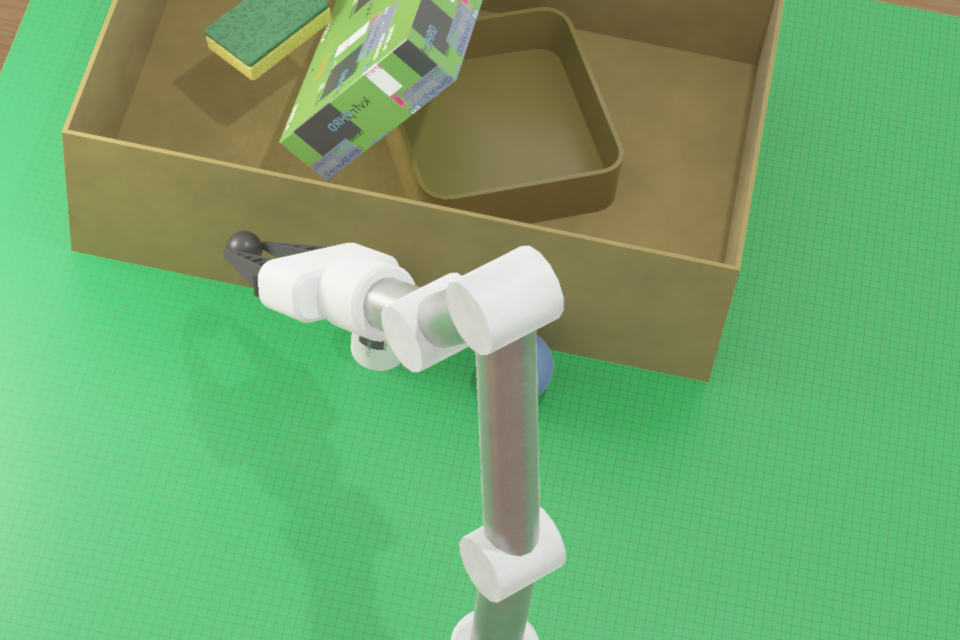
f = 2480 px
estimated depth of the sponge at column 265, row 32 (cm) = 232
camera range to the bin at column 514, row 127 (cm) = 242
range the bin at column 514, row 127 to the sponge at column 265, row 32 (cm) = 27
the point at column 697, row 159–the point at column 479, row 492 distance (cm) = 45
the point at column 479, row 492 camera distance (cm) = 218
